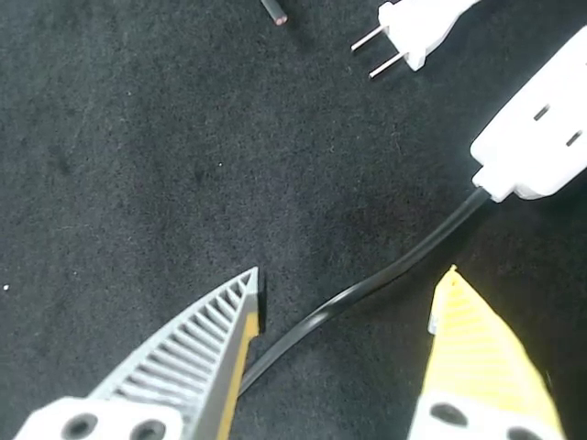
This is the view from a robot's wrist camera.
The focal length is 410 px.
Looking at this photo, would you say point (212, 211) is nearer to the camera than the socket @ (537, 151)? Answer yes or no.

No.

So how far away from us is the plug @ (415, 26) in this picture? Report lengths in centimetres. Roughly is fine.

Approximately 14 centimetres.

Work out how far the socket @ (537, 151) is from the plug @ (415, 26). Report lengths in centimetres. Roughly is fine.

Approximately 6 centimetres.

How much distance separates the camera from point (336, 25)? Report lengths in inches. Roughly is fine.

Approximately 6 inches.

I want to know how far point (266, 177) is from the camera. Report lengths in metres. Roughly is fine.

Approximately 0.16 metres.

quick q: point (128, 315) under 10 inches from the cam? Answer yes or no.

Yes.

